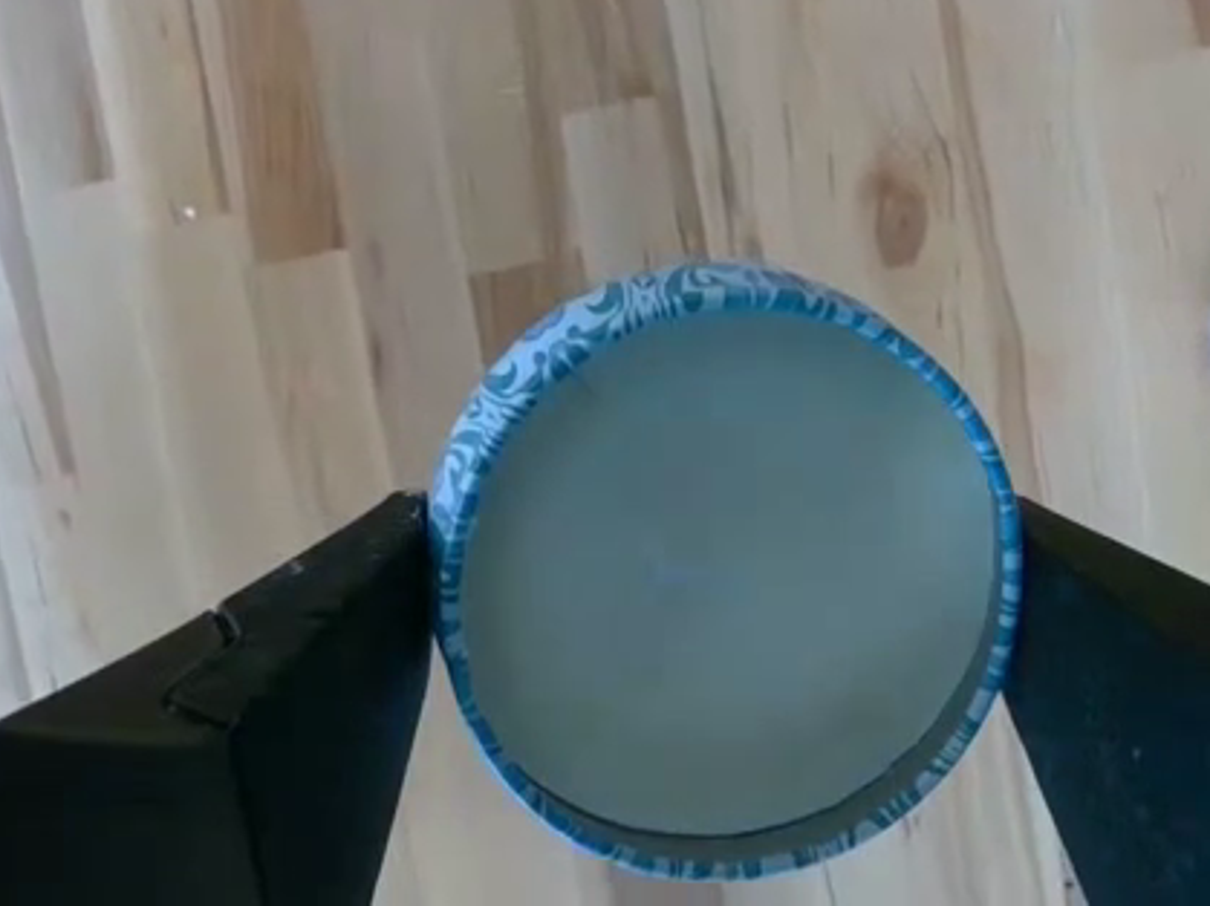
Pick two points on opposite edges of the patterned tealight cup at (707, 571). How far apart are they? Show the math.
Real size ≈ 5.9 cm
Endpoints: (438, 591), (1017, 550)
Size in the image = sqrt((1017 - 438)^2 + (591 - 550)^2) = 580 px
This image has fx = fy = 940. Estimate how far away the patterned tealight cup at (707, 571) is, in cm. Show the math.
Depth = focal length * real size / size in the image = 940 * 5.9 / 580 = 9.6 cm
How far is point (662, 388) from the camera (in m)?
0.094
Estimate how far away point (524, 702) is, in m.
0.097
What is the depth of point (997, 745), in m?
0.328
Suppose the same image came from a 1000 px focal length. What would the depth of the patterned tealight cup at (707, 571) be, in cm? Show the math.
Depth = focal length * real size / size in the image = 1000 * 5.9 / 580 = 10.2 cm
